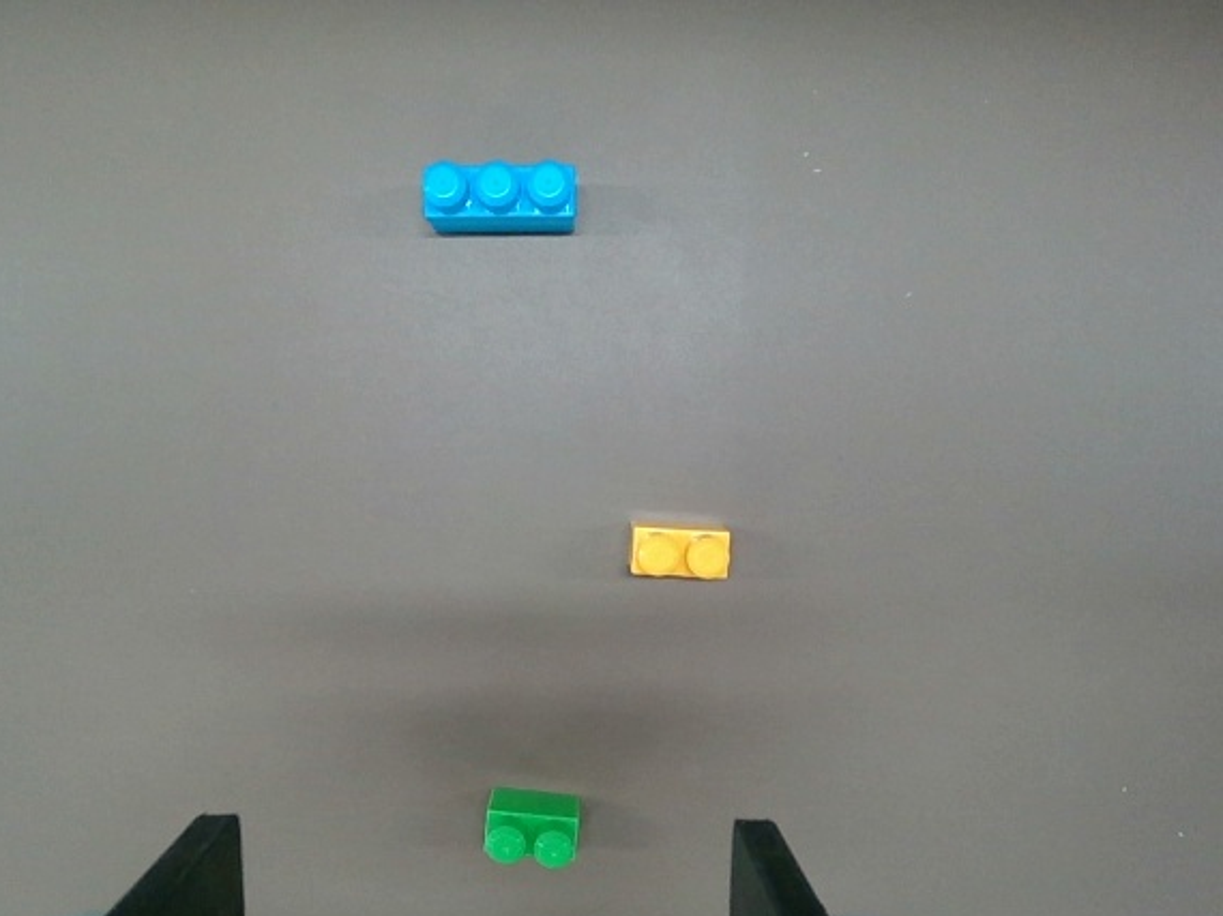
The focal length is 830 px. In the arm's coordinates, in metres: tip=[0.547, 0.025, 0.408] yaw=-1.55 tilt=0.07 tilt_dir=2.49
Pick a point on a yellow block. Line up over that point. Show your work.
Yellow block: at (691, 552)
Where the gripper would land: (554, 529)
Gap right in the picture ≈ 0.089 m
Gap up in the picture ≈ -0.009 m
Picture right, in the arm's axes = (cos(yaw), sin(yaw)) = (cos(-1.55), sin(-1.55)) = (0.021, -1.000)
Picture up, in the arm's axes = (-sin(yaw), cos(yaw)) = (1.000, 0.021)
Move = gap right × picture right + gap up × picture up = 0.089 × (0.021, -1.000) + (-0.009) × (1.000, 0.021) = (-0.007, -0.089) m
Target = tip + move = (0.547, 0.025) + (-0.007, -0.089) = (0.540, -0.064) m
Length of the move = √((-0.007)² + (-0.089)²) = 0.089 m
Lined up already (within 0.02 m)? 0.089 ≥ 0.02, so no
